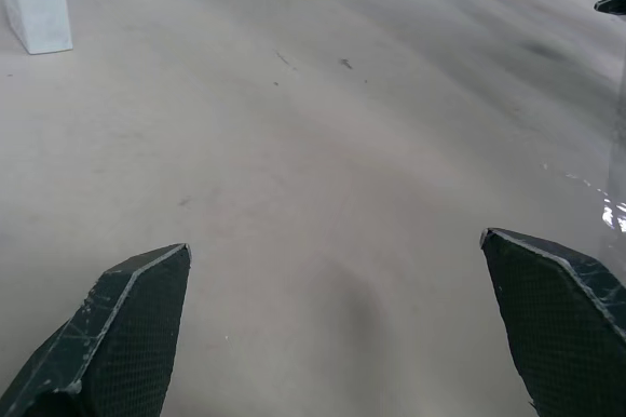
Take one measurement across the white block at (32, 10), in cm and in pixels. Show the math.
Physical size: about 2.3 cm
Edge pixels: (6, 14), (66, 7)
Size in pixels = sqrt((66 - 6)^2 + (14 - 7)^2) = 60 px
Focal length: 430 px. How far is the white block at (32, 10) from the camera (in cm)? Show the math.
Depth = focal length * physical size / size in pixels = 430 * 2.3 / 60 = 16.5 cm
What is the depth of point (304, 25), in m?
0.235
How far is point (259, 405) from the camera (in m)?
0.107
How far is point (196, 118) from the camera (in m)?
0.164
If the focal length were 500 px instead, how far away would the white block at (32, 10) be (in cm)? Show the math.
Depth = focal length * physical size / size in pixels = 500 * 2.3 / 60 = 19.2 cm
